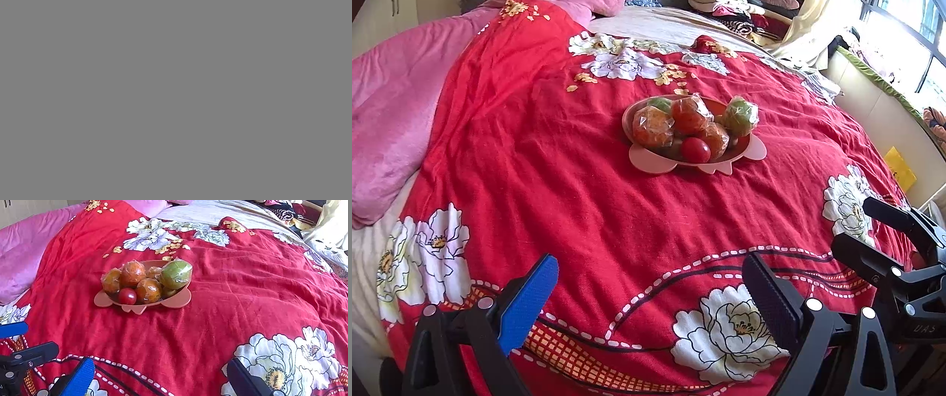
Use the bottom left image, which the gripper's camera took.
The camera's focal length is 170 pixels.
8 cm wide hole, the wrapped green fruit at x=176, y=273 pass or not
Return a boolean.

True

